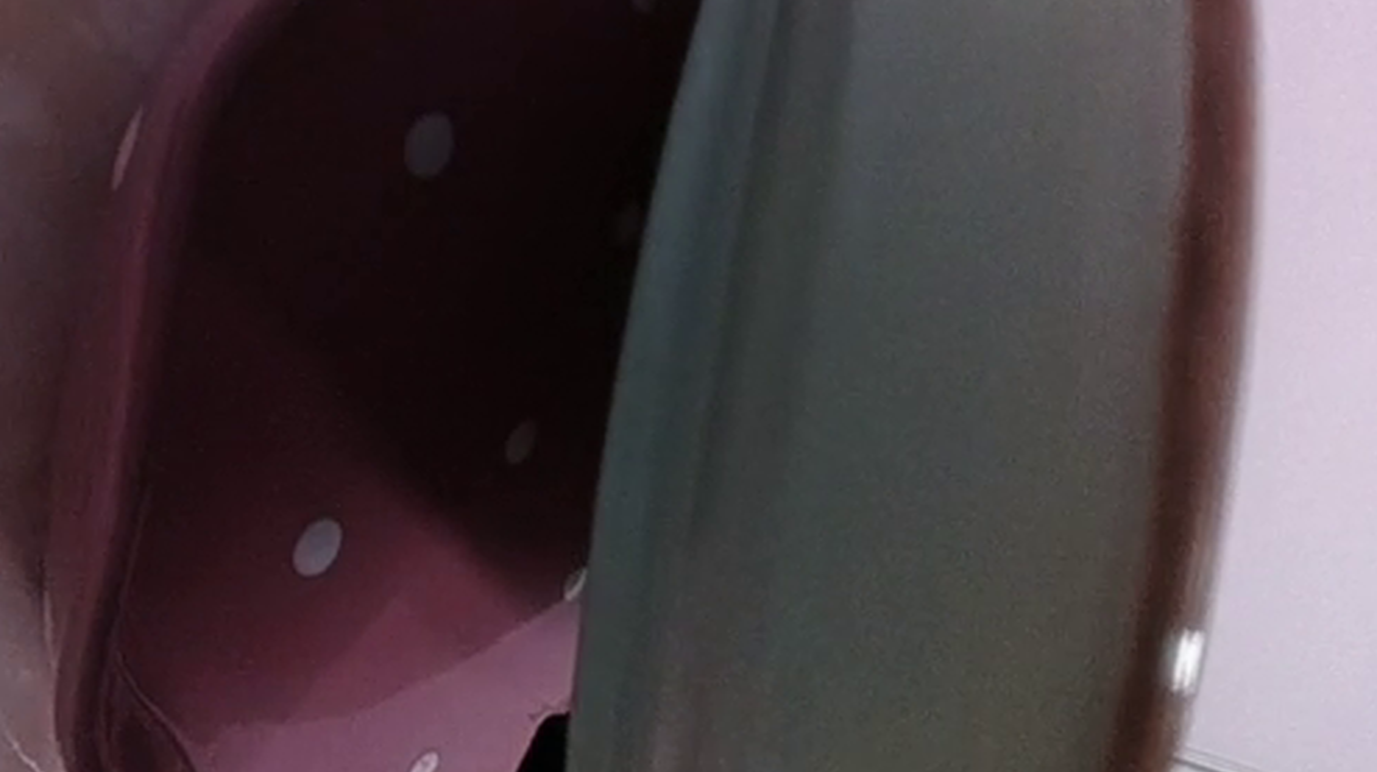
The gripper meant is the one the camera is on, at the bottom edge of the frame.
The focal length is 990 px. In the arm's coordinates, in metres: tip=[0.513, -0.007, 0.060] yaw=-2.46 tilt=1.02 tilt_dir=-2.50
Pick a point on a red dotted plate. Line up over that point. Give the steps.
Red dotted plate: pixel (372, 319)
Spot straight below the gripper: (400, 616)
Offset right in the picture ≈ 0.007 m (as if seen from straight overhead; perspective puts the point's pixel left of the landing spot)
Offset up in the picture ≈ 0.038 m
Picture right, in the arm's axes = (cos(yaw), sin(yaw)) = (cos(-2.46), sin(-2.46)) = (-0.777, -0.630)
Picture up, in the arm's axes = (-sin(yaw), cos(yaw)) = (0.630, -0.777)
Move = offset right · picture right + offset up · picture up = 0.007 · (-0.777, -0.630) + 0.038 · (0.630, -0.777) = (0.019, -0.034) m
New position = tip + move = (0.513, -0.007) + (0.019, -0.034) = (0.532, -0.041) m
Length of the move = √(0.019² + (-0.034)²) = 0.039 m
Already lined up (within 0.02 m)? 0.039 ≥ 0.02, so no
